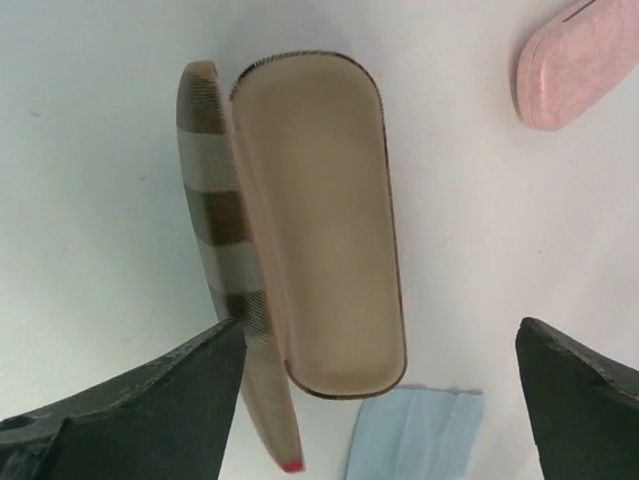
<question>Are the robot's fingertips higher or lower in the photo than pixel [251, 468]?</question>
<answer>In the photo, the robot's fingertips appear higher than pixel [251, 468].</answer>
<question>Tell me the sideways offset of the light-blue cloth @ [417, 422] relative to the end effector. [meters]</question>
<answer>0.023 m right, approximately.</answer>
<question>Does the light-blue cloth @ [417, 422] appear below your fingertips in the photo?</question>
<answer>Yes.</answer>
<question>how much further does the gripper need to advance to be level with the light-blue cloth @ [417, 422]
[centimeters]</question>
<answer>That'd be 4.7 cm.</answer>
